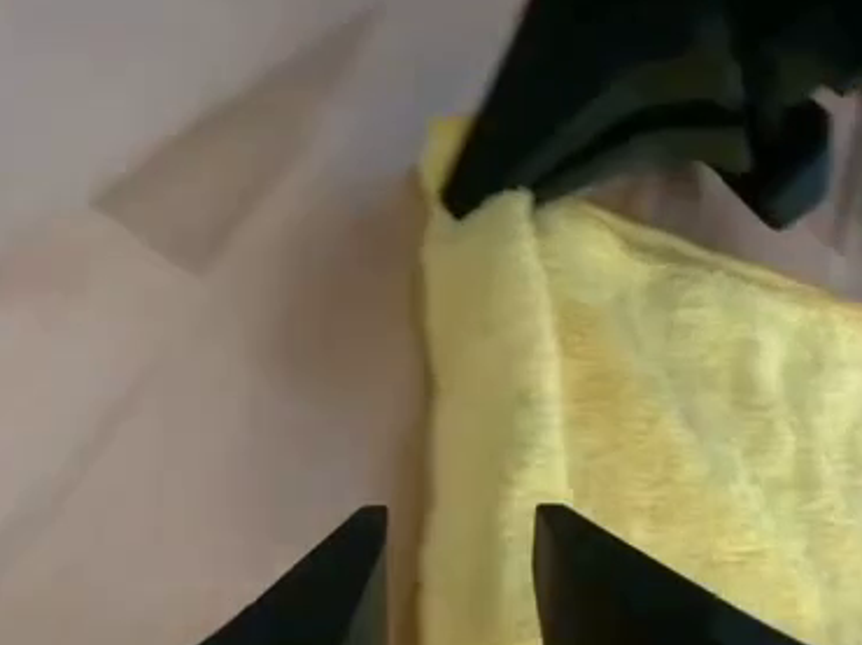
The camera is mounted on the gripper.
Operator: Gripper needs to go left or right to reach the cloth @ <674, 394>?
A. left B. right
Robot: B
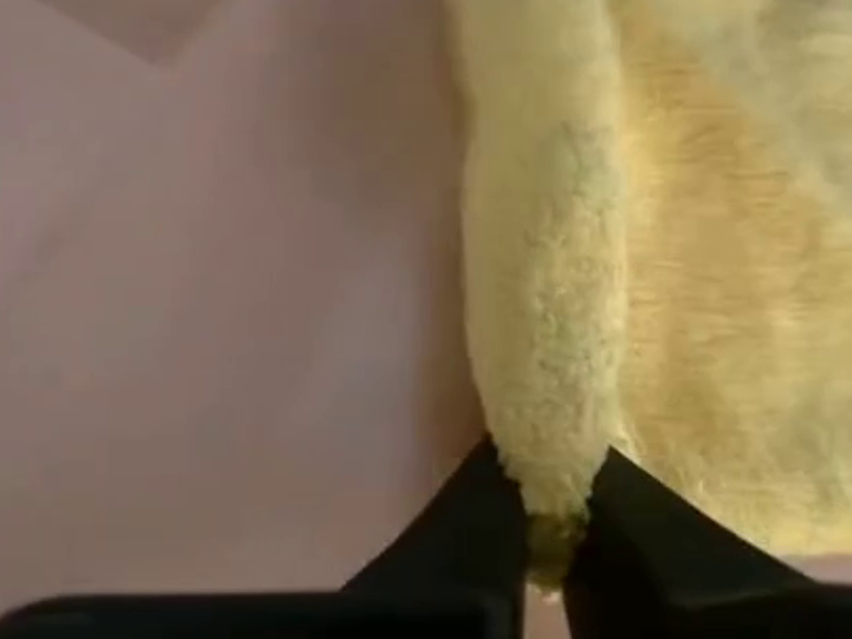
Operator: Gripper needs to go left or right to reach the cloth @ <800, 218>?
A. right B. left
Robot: A
